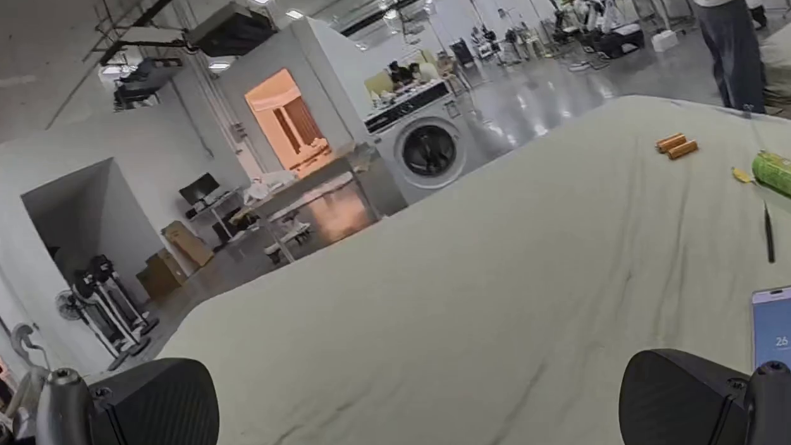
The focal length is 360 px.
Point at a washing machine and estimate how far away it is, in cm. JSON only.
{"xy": [424, 140], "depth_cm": 239.3}
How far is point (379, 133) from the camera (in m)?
2.306
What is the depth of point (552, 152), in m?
1.051
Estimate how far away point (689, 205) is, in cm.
52.0
